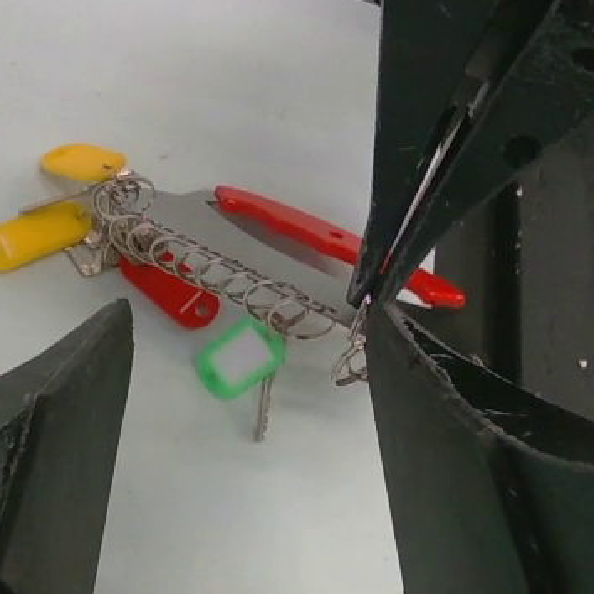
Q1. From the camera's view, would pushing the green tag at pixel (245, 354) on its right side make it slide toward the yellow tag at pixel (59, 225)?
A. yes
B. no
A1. A. yes

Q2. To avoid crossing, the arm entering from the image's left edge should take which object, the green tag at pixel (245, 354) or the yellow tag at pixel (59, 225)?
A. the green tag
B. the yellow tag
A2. B. the yellow tag

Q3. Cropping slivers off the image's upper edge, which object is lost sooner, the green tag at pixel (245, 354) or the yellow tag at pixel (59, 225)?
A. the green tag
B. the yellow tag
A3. B. the yellow tag

